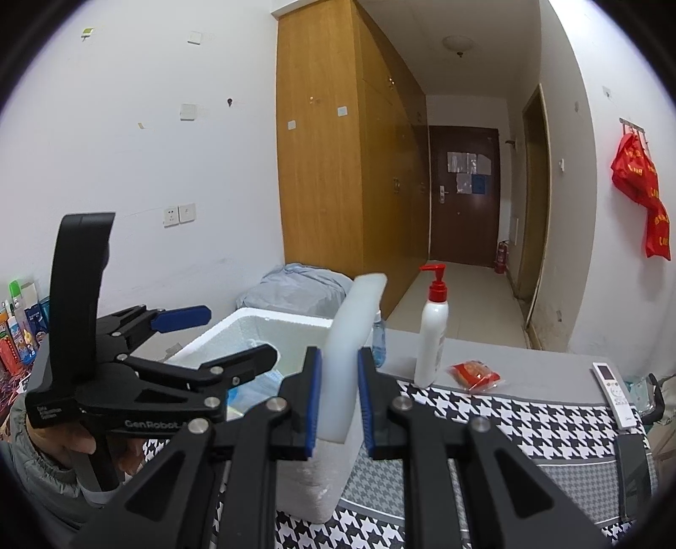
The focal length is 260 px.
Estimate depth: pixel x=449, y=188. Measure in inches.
approx. 129.2 inches
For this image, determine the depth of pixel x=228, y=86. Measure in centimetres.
approx. 103.0 centimetres
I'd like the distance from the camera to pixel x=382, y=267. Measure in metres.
approx. 1.866 metres
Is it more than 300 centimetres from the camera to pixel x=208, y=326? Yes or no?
no
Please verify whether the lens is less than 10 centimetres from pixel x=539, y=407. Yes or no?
no
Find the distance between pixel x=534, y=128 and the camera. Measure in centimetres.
approx. 159.2 centimetres
